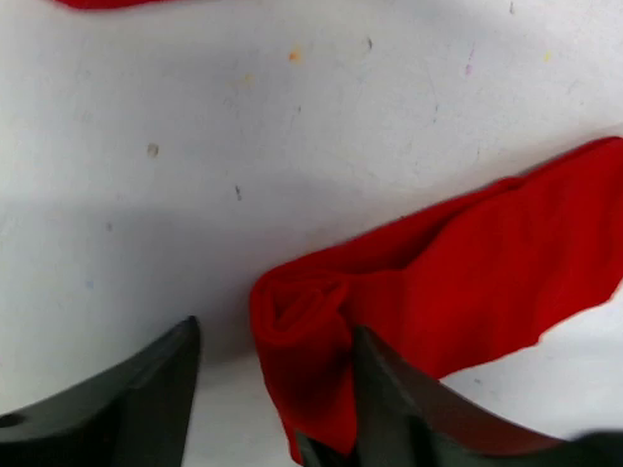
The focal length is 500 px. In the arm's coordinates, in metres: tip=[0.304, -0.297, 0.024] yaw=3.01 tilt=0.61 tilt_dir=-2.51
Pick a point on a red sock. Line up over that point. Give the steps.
Red sock: pixel (463, 280)
Where the gripper would land: (274, 333)
Offset right in the image ~ 0.075 m
Offset up in the image ~ 0.001 m
Image right, in the arm's axes = (cos(yaw), sin(yaw)) = (cos(3.01), sin(3.01)) = (-0.991, 0.131)
Image up, in the arm's axes = (-sin(yaw), cos(yaw)) = (-0.131, -0.991)
Move = offset right * image right + offset up * image up = 0.075 * (-0.991, 0.131) + 0.001 * (-0.131, -0.991) = (-0.074, 0.009) m
Goal = tip + move = (0.304, -0.297) + (-0.074, 0.009) = (0.230, -0.288) m
Distance to move = sqrt((-0.074)**2 + 0.009**2) = 0.075 m
Lined up already (within 0.02 m)? 0.075 >= 0.02, so no
